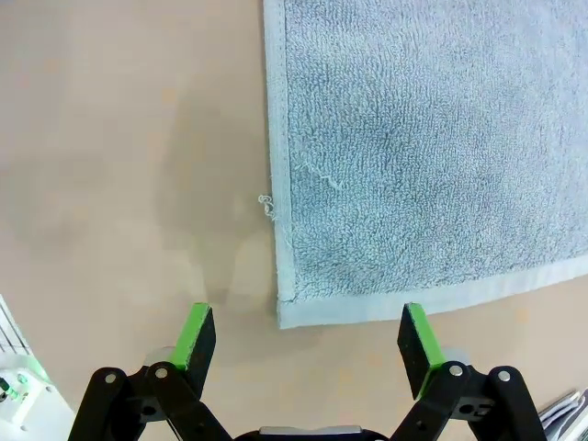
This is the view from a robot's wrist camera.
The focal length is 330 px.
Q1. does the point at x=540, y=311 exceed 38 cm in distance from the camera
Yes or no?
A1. No

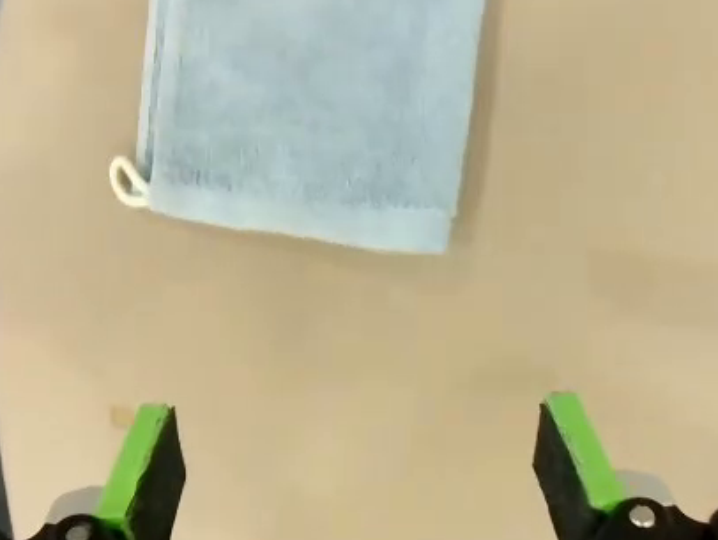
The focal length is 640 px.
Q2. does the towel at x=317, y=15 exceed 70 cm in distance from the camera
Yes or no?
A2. No

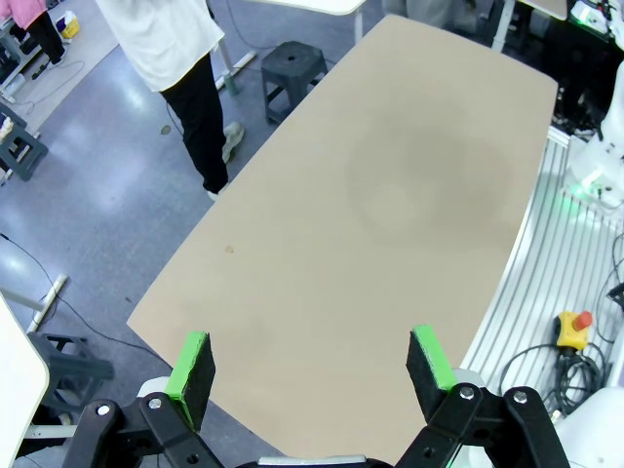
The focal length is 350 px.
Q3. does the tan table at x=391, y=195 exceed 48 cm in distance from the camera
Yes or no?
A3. Yes

